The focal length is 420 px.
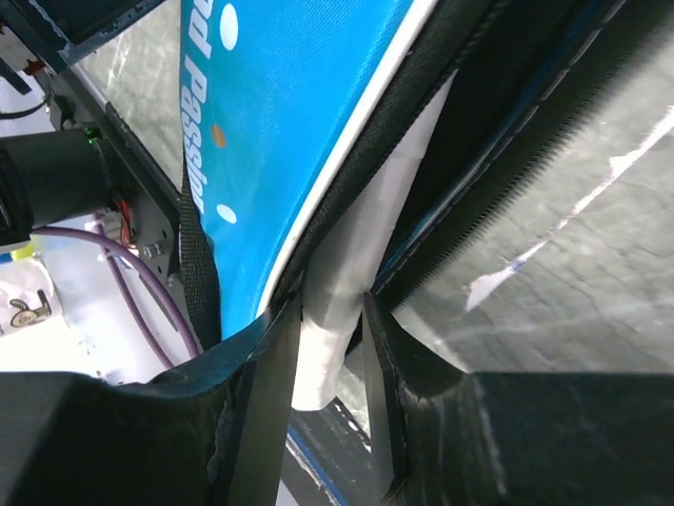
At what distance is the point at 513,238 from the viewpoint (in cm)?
12.6

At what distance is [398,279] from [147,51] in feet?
0.657

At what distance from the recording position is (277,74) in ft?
0.343

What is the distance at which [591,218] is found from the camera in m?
0.109

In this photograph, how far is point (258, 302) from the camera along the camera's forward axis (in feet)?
0.508

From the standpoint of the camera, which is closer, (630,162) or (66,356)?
(630,162)

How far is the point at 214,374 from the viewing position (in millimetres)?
77

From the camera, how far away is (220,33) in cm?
11.9

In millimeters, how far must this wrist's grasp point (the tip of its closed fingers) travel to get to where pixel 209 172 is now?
70

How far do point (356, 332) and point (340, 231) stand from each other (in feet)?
0.233

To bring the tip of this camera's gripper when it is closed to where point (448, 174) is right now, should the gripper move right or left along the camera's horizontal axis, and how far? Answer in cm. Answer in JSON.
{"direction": "right", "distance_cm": 3.8}

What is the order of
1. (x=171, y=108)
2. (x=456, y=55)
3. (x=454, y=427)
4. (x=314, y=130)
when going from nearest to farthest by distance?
(x=454, y=427)
(x=456, y=55)
(x=314, y=130)
(x=171, y=108)

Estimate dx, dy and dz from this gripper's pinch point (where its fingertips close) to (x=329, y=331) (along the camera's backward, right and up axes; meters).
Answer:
(-0.004, 0.000, -0.011)

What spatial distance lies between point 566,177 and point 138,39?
0.246 metres

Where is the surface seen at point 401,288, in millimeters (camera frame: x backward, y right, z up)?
(-163, 22, -15)

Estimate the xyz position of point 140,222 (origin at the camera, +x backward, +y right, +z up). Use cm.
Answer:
(-30.2, -15.0, 2.0)

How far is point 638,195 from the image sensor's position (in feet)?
0.330

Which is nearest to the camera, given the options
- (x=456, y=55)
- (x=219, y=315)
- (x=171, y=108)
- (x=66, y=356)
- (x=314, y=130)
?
(x=456, y=55)

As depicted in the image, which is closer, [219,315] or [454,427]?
[454,427]

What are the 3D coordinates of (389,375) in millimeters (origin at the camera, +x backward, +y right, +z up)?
(-77, 8, -23)

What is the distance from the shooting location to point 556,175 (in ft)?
0.367

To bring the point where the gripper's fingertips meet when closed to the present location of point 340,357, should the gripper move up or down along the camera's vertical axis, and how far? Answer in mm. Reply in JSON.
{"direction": "down", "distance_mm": 24}

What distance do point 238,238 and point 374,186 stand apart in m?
0.070

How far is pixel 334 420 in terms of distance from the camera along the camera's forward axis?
227 mm

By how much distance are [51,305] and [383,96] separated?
2.526 feet

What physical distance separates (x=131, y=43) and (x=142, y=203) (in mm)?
101

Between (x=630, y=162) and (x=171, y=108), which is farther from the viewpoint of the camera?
(x=171, y=108)
